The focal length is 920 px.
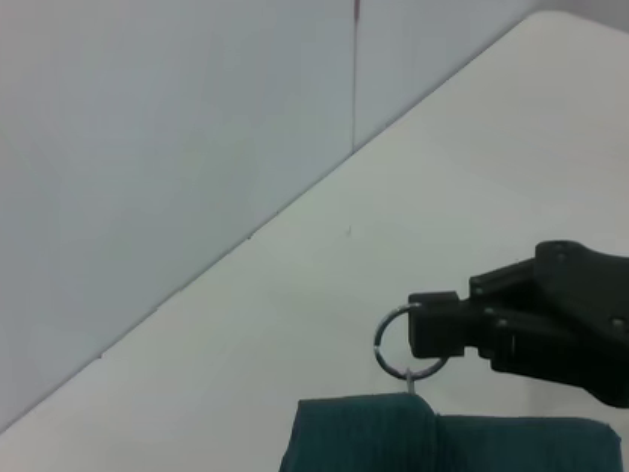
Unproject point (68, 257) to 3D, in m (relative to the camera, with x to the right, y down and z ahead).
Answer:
(-0.126, 0.011, 0.468)

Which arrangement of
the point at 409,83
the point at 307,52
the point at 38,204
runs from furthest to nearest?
the point at 409,83
the point at 307,52
the point at 38,204

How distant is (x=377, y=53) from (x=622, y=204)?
0.186m

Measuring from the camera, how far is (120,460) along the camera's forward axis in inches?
18.25

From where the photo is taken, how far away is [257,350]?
0.519 meters

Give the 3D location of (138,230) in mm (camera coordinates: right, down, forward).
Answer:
(-97, -3, 503)

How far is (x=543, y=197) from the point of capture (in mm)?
618

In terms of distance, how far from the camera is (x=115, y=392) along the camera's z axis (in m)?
0.496

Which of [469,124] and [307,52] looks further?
[469,124]

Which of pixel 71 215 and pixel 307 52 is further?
pixel 307 52

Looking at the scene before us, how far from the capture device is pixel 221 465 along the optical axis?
1.516 feet

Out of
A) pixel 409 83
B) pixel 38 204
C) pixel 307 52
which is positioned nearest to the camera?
pixel 38 204

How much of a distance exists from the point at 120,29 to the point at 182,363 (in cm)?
18.8

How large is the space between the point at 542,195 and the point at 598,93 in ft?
0.437

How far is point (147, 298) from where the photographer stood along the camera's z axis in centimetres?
54.0

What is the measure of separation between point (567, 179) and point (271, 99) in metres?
0.217

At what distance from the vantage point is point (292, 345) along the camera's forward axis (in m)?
0.521

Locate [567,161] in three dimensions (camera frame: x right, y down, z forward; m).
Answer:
(0.172, -0.051, 0.647)

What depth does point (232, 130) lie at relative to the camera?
0.528m

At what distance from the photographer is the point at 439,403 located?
492 mm

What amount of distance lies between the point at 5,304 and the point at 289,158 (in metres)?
0.216

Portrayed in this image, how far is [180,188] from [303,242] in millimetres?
102

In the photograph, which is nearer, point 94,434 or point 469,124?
point 94,434
